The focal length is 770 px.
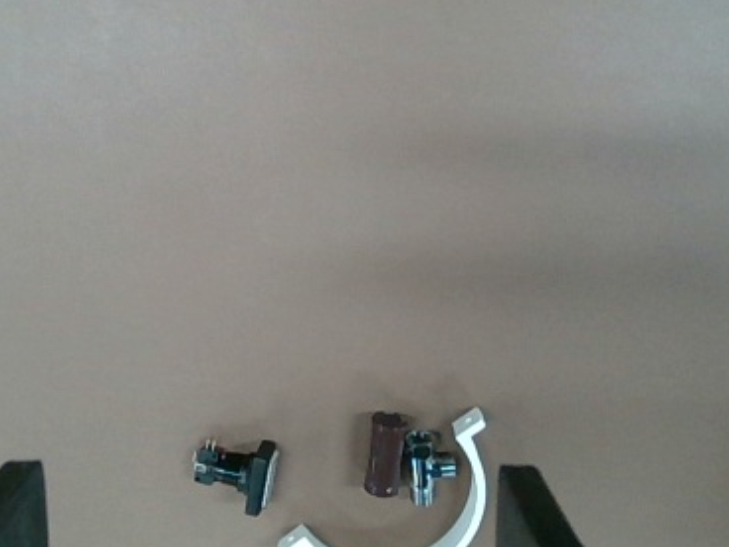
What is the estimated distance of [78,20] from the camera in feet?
1.775

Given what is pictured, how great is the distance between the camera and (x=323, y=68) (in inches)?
22.22

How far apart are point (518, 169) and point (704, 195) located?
0.150 m

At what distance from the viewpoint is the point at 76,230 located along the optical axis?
579 millimetres

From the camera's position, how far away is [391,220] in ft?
1.960

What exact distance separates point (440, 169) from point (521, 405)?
0.206m

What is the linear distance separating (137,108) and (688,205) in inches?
17.03

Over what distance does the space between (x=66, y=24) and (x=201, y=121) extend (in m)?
0.121

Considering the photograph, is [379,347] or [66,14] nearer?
[66,14]

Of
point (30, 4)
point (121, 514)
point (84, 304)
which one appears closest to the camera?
point (30, 4)

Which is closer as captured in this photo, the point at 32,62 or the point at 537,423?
the point at 32,62

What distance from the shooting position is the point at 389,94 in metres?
0.573

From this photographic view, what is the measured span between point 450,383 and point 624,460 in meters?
0.164

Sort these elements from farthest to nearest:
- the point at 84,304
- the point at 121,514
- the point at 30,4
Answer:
the point at 121,514, the point at 84,304, the point at 30,4

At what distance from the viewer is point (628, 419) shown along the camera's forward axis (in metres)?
0.654

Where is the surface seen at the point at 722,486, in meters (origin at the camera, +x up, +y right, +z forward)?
(-0.178, 0.300, 0.676)

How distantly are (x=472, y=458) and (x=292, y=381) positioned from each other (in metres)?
0.155

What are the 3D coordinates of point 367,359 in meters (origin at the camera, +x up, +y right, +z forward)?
(-0.068, 0.001, 0.624)

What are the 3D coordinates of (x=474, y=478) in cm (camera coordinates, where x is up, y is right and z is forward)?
(-16.4, 8.7, 63.7)

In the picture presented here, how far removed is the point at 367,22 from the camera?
0.559 m

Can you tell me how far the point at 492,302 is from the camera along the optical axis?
62.0 centimetres

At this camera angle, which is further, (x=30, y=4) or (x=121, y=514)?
(x=121, y=514)

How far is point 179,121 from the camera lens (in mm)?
566
